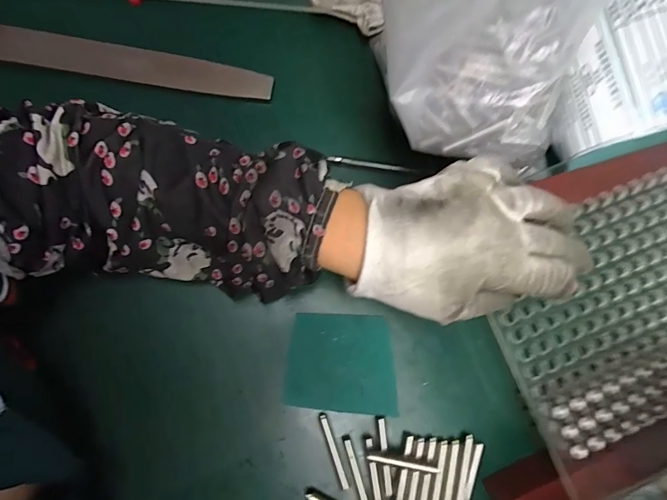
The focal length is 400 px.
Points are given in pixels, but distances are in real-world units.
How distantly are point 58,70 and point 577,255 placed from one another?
1.285 feet

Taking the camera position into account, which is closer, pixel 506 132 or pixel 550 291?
pixel 550 291

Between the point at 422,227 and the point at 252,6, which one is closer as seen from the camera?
the point at 422,227

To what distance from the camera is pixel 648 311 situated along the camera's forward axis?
0.26 meters

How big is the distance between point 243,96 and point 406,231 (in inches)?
7.28

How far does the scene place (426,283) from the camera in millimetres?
206

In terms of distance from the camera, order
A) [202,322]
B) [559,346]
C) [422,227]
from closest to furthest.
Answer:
1. [422,227]
2. [559,346]
3. [202,322]

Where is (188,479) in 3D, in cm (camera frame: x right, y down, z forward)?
(-9.6, 15.1, 26.4)

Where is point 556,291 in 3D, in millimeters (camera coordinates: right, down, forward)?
(127, 23, 227)

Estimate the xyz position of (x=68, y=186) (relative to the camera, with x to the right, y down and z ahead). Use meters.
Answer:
(-0.150, -0.036, 0.223)

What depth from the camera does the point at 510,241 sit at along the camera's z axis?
0.21 m

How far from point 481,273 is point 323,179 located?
9.8 centimetres

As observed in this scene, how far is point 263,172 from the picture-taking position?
21.7 centimetres

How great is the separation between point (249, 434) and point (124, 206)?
17.0 centimetres

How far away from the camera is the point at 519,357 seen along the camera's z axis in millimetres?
251

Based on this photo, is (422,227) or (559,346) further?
(559,346)

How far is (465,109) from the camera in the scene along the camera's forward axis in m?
0.23

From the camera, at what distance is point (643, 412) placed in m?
0.24

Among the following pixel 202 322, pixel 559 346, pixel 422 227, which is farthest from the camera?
pixel 202 322

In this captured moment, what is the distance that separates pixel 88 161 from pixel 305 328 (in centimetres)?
16.9

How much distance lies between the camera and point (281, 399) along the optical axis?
0.908ft

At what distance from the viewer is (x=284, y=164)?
218 mm

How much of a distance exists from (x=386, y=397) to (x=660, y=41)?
291 mm
